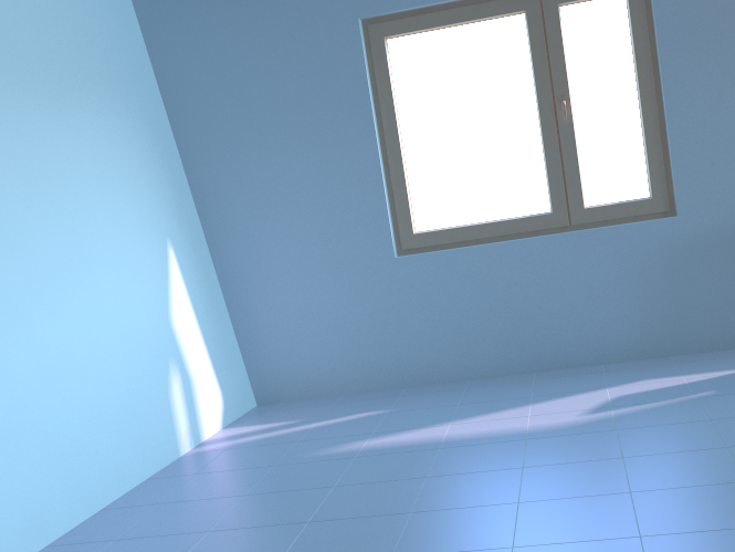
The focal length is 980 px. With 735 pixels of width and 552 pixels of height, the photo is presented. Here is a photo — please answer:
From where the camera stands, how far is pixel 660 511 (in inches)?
112

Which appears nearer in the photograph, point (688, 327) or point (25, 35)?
point (25, 35)

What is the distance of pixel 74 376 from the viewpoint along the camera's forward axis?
12.4 ft

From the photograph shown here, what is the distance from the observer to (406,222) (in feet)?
17.4

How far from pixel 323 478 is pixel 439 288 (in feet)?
5.68

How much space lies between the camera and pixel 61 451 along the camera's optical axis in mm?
3636

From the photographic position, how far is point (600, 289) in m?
5.09

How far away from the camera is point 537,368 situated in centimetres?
519

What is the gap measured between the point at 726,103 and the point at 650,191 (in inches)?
22.1

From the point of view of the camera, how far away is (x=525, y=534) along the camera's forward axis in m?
2.82

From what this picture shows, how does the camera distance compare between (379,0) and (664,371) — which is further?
(379,0)

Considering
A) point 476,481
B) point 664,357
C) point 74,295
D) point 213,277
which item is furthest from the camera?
point 213,277

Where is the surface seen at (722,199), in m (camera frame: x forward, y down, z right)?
(4.93, -0.38, 1.79)

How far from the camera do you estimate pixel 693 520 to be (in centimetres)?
272

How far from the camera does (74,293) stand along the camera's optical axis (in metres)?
3.93

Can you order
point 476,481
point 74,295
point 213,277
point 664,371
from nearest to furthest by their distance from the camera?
1. point 476,481
2. point 74,295
3. point 664,371
4. point 213,277

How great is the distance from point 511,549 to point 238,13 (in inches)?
139

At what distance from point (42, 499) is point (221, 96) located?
2611 millimetres

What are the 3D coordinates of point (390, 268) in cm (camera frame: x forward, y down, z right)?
(529, -4, 13)

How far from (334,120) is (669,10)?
70.0 inches

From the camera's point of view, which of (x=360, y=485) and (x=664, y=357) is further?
(x=664, y=357)

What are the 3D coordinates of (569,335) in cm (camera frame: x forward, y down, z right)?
(514, 32, 107)

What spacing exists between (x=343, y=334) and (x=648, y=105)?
6.55 feet
